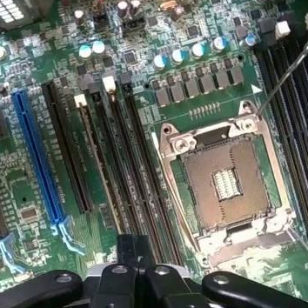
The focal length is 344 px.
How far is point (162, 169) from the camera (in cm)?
23.3
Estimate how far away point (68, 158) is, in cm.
22.4
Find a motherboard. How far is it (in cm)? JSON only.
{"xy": [46, 136], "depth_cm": 23.4}
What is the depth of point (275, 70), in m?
0.231
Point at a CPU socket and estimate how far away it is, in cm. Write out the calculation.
Pixel: (227, 184)
Endpoints: (209, 126), (245, 248)
Span in the image = sqrt((245 - 209)^2 + (248 - 126)^2) = 127 px
Actual span ≈ 8.7 cm
Depth = focal length * actual span / span in the image = 344 * 8.7 / 127 = 23.6 cm
